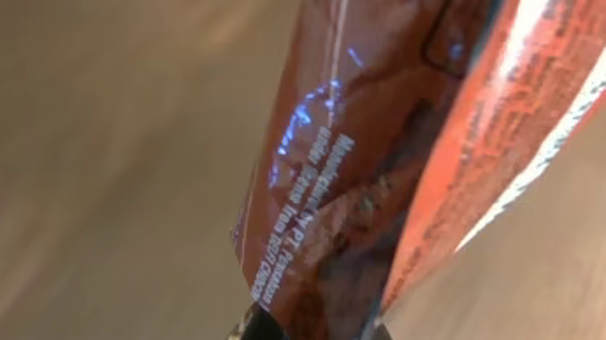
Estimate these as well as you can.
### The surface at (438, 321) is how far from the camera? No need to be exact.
437 mm.

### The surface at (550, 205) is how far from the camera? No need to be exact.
496 mm.

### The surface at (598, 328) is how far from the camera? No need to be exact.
482 mm.

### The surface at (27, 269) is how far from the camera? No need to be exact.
357 mm.

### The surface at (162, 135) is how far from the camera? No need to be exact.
402 mm.

